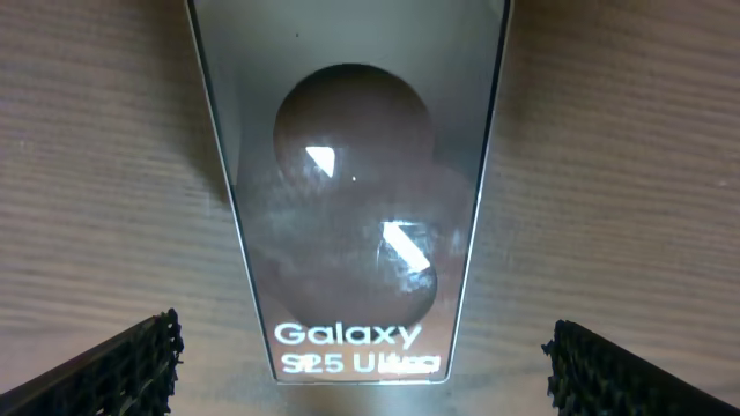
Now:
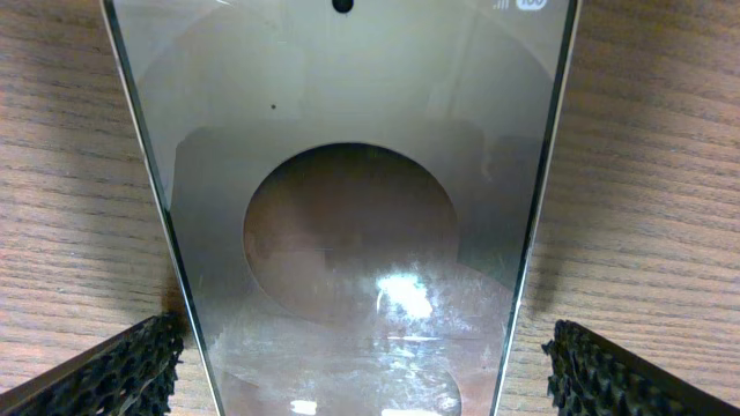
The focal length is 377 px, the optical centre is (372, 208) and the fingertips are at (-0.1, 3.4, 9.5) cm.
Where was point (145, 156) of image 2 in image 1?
[202, 74]
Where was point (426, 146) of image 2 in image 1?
[408, 62]
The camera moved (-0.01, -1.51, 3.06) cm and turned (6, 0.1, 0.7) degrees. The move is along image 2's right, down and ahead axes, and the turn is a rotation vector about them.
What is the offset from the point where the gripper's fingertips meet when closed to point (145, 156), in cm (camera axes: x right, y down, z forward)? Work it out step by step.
In image 1: (202, 74)
Lens distortion: small
Without the rotation = (202, 74) rotated by (-6, -0.1, -0.7) degrees = (205, 119)
Parallax in x = 205 - 145 = 60 px
Pixels from centre = 205 - 372 = -167 px
Depth = (focal length * move right - pixels from centre * move ahead) / parallax = (377 * (-0.01) - (-167) * 3.06) / 60 = (-3.77 - (-511.02)) / 60 = 507.25 / 60 = 8.5 cm
Right of the camera = (x - centre x) * depth / focal length = (145 - 372) * 8.5 / 377 = -5.1 cm
Down from the camera = (y - centre y) * depth / focal length = (156 - 208) * 8.5 / 377 = -1.2 cm
Offset = (right, down, depth) - fingertips = (-5.1, -1.2, 8.5) - (-0.1, 3.4, 9.5) = (-5.0, -4.6, -1.0) cm
Between the fingers? no
